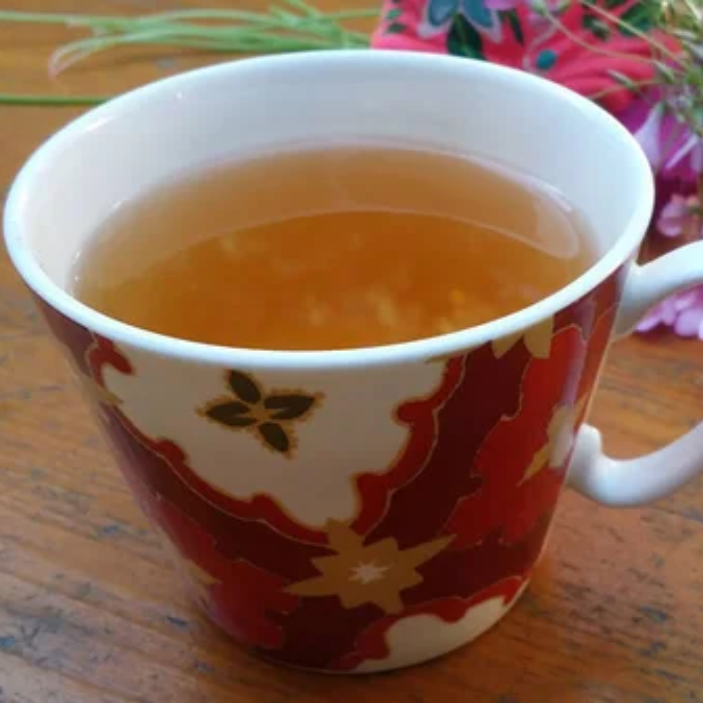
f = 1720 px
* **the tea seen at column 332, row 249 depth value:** 10.7 inches
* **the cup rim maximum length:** 3.1 inches
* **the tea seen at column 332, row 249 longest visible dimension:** 3.1 inches
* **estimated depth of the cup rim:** 8.1 inches
